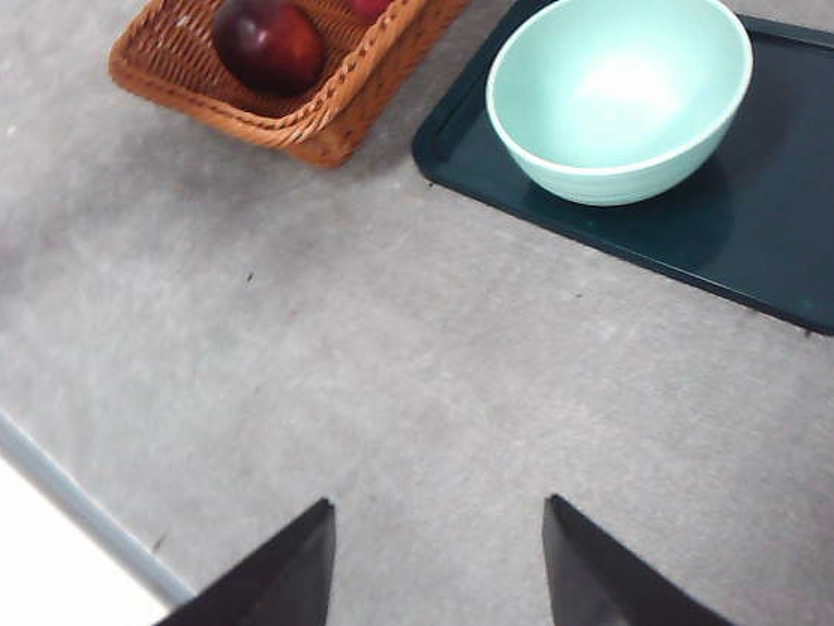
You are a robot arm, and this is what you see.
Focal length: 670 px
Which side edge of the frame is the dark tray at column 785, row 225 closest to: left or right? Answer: right
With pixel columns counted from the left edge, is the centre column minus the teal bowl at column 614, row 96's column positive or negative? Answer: negative
